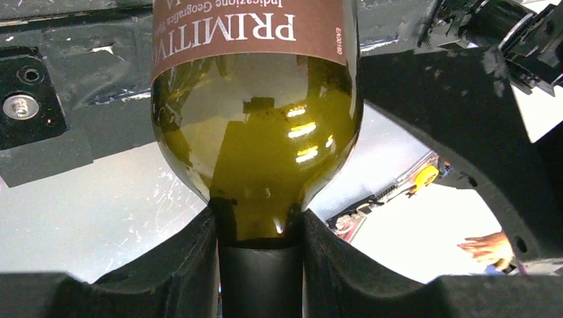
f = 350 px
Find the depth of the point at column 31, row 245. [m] That's 0.328 m.
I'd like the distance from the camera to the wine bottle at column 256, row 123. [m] I'd say 0.095 m.
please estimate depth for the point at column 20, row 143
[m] Close to 0.250 m.
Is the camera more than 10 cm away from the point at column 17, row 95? yes
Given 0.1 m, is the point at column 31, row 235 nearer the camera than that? no
